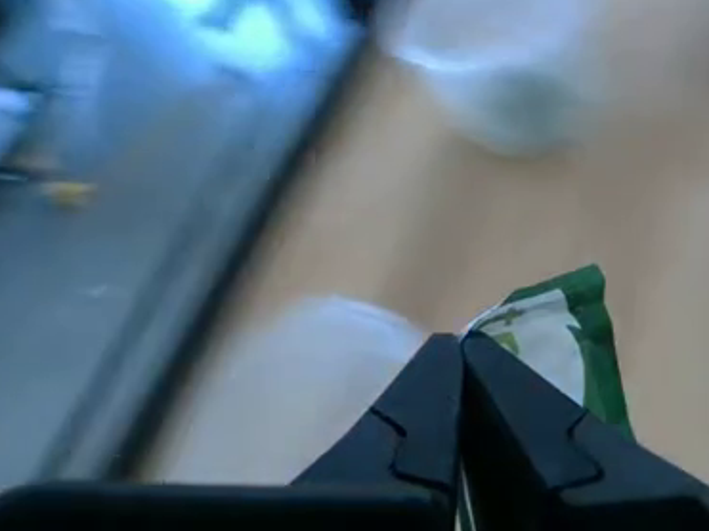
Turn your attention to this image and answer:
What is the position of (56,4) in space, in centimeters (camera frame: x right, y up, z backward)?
(-178.9, 156.9, -373.4)

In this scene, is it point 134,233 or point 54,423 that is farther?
point 134,233

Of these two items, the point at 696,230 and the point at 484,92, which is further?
the point at 484,92

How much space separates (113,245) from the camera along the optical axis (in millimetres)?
2152

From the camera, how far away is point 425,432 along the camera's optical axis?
68mm

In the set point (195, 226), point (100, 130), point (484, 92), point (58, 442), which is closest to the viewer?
point (484, 92)

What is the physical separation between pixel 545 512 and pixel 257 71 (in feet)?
8.11

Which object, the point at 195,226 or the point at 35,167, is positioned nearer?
the point at 195,226

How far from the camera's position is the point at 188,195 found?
2.11 meters

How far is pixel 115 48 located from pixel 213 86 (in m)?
1.02

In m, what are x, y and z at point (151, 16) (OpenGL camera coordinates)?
(-1.038, 1.282, -3.181)

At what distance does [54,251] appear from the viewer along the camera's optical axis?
91.02 inches

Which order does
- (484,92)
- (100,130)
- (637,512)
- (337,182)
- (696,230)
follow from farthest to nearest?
(100,130)
(337,182)
(484,92)
(696,230)
(637,512)

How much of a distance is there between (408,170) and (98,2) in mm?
3845

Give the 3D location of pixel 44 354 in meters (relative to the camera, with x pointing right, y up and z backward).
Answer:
(-0.968, -0.278, -1.974)

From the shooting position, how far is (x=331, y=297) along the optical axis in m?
0.36

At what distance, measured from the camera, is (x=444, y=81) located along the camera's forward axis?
12.38 inches

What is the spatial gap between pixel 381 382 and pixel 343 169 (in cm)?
22.1

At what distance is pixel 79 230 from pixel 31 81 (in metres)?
1.31

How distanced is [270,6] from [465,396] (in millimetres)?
2821

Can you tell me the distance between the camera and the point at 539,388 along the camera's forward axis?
79mm

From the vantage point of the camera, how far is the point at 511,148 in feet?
1.17

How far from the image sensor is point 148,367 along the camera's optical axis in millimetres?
382
